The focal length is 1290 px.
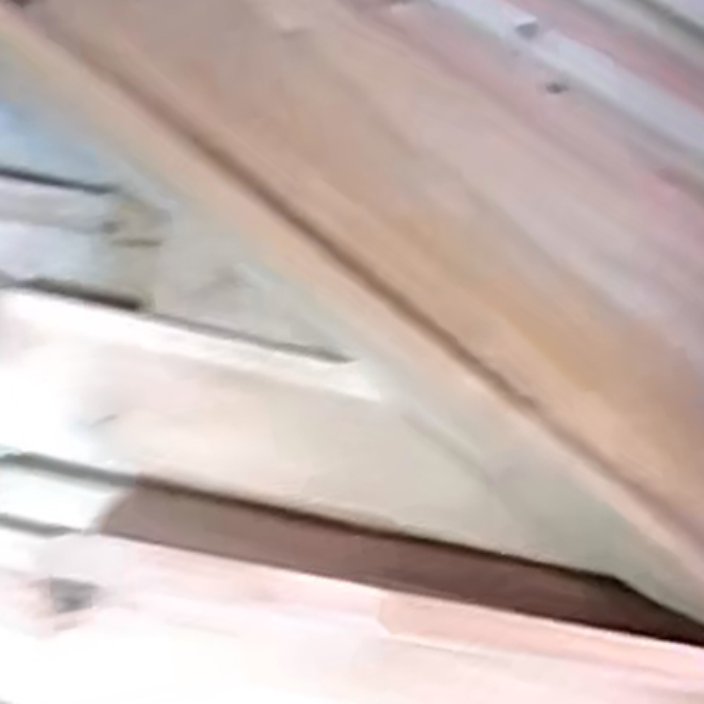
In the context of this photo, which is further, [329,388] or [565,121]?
[565,121]

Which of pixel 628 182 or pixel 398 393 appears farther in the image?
pixel 628 182

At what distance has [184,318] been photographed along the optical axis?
1.891 ft

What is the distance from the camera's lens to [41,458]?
0.550 meters

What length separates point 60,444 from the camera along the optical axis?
0.553m

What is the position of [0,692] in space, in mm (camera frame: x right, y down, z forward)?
(-144, 140, 533)

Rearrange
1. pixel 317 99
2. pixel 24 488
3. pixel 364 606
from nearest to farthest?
pixel 364 606 < pixel 24 488 < pixel 317 99

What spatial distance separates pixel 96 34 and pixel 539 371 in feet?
0.834

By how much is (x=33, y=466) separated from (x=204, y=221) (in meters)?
0.132

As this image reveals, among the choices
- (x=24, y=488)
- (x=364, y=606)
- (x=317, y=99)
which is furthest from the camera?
(x=317, y=99)

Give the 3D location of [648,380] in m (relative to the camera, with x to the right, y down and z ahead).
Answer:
(0.133, 0.012, 0.578)

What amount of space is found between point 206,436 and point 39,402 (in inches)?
2.87

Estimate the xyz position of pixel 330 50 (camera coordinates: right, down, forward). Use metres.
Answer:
(-0.010, -0.148, 0.632)

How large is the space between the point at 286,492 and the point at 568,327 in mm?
148

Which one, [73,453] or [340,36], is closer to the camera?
[73,453]

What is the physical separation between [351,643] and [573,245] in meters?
0.214

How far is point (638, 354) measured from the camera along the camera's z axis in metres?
0.587

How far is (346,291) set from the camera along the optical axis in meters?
0.580

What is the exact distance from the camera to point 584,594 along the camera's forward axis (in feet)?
1.845

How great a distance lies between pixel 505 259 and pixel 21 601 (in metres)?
0.262

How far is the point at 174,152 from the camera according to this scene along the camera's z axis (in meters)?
0.585

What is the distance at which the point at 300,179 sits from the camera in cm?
59.0

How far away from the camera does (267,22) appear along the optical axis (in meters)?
0.623
